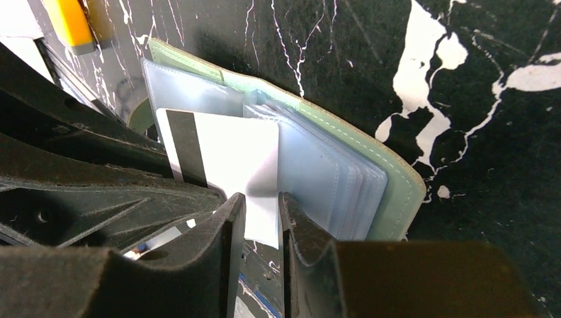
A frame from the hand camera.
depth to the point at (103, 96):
0.371 m
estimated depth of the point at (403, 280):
0.032 m
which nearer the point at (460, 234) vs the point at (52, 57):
The point at (460, 234)
